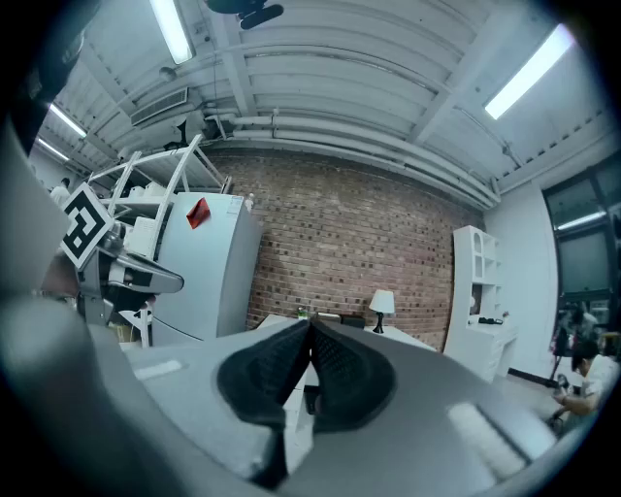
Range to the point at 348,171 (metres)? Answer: Roughly 1.555 m.
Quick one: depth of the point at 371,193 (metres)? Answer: Roughly 1.522 m.
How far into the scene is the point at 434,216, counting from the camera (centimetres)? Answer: Roughly 154.3 cm.
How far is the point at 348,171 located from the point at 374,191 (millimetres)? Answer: Roughly 373 mm.
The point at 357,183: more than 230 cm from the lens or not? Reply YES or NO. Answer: NO.
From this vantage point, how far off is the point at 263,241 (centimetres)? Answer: Roughly 136.4 cm.
